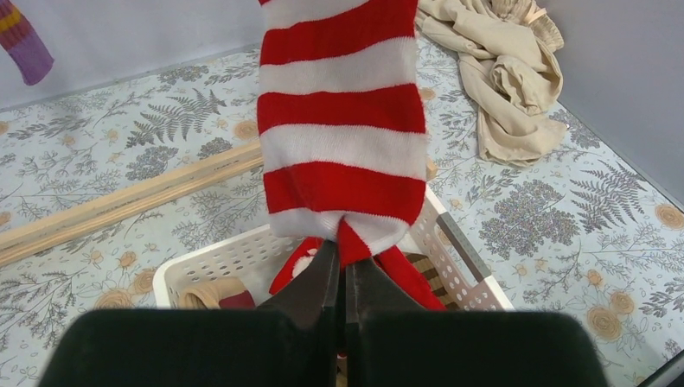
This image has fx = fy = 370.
Point to a white basket. Answer: 467,259
what is distance of the striped sock at 342,112 to the camera
[centimetres] Answer: 12.7 cm from the camera.
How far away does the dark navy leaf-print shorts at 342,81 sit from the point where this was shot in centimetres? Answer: I can't find the dark navy leaf-print shorts in this picture.
Please determine how far apart pixel 616,282 and pixel 334,186 are. [centimetres] Answer: Somewhere around 49.4 cm.
